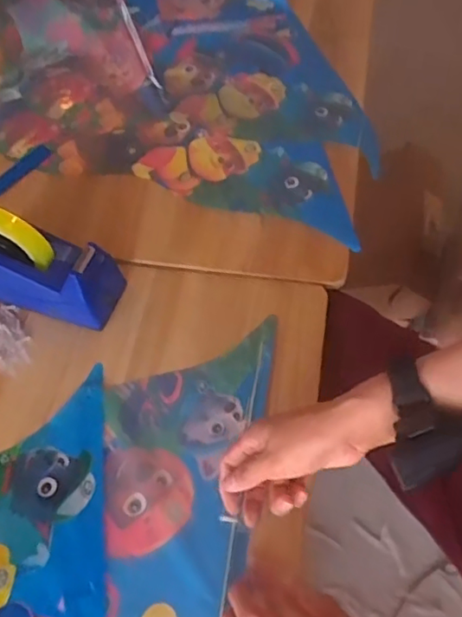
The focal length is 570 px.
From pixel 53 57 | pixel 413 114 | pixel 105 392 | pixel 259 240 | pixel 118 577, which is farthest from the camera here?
pixel 413 114

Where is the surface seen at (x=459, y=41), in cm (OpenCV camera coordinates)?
(43.9, -51.2, 106.8)

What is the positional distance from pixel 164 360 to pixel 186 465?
0.428 ft

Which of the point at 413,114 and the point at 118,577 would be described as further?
the point at 413,114

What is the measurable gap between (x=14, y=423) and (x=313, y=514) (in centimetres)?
62.1

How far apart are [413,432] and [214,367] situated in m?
0.26

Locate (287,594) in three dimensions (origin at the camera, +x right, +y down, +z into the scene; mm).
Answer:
(48, 239, 495)

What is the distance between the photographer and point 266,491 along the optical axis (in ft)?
1.78

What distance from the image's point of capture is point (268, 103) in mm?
854

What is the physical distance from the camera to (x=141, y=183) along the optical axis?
76.2 centimetres

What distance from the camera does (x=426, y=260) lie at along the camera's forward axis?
3.919 feet

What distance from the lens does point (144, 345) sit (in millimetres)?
673

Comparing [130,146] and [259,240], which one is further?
[130,146]

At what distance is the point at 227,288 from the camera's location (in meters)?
0.70

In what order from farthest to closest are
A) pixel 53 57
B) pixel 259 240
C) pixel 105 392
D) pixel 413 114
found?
pixel 413 114 > pixel 53 57 > pixel 259 240 > pixel 105 392

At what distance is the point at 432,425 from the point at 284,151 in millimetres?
482

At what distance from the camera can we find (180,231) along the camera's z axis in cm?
74.2

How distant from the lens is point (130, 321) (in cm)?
68.4

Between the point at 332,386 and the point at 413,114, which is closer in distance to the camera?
the point at 332,386

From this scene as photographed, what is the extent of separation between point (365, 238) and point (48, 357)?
0.71m

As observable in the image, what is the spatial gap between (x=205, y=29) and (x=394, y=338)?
25.00 inches

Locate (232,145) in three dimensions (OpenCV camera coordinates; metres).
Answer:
(0.002, -0.234, 0.811)

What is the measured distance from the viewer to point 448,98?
1363mm
